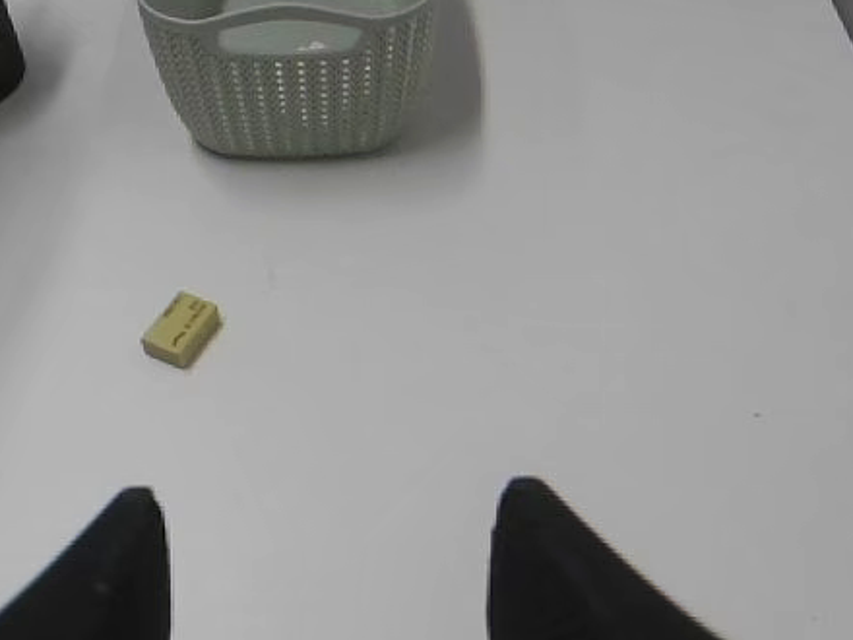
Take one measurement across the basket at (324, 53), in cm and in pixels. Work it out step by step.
True span ~ 13.0 cm
Opposite edges: (150, 42), (431, 42)
Apparent span = 431 - 150 = 281 px
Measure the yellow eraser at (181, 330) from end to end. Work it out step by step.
True span ~ 3.2 cm
Opposite edges: (161, 359), (204, 301)
Apparent span = sqrt((204 - 161)**2 + (359 - 301)**2) = 72 px
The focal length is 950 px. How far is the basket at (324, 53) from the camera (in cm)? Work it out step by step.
Depth = focal length * true span / apparent span = 950 * 13.0 / 281 = 44.0 cm
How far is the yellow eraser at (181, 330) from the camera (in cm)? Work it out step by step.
Depth = focal length * true span / apparent span = 950 * 3.2 / 72 = 42.2 cm
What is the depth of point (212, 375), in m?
0.407
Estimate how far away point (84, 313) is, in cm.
43.1
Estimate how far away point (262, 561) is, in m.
0.353
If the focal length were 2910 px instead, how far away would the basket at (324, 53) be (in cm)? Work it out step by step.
Depth = focal length * true span / apparent span = 2910 * 13.0 / 281 = 134.6 cm
